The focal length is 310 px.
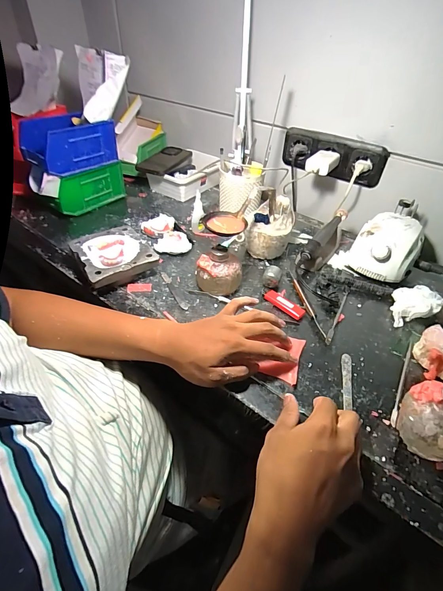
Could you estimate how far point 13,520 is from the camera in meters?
0.194

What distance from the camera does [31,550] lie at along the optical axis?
7.55 inches

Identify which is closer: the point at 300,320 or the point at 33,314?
the point at 33,314

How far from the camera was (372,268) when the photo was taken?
1.811 feet

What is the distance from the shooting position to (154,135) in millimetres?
869

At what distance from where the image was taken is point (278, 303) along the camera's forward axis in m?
0.505

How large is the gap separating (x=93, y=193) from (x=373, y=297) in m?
0.607

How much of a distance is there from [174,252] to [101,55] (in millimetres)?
392

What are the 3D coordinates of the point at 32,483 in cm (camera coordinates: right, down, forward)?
(-13.3, 13.2, 21.9)

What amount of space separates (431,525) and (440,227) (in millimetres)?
521

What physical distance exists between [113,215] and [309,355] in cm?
51.1

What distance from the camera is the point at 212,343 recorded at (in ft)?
1.273

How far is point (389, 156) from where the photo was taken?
1.963ft

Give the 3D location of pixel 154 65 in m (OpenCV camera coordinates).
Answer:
(-0.186, -0.643, 0.871)

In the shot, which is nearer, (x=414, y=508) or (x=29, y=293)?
(x=414, y=508)

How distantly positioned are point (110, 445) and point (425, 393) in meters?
0.339

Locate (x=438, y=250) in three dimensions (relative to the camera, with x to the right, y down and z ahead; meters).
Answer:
(0.433, -0.089, 0.622)

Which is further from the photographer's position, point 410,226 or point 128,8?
point 128,8

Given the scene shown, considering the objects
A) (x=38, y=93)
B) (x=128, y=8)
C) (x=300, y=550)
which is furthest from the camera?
(x=128, y=8)

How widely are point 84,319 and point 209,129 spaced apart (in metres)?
0.644

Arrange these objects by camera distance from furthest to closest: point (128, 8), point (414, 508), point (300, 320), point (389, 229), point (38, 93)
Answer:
point (128, 8) → point (38, 93) → point (389, 229) → point (300, 320) → point (414, 508)

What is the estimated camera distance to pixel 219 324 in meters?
0.412

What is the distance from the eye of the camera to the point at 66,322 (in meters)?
0.415
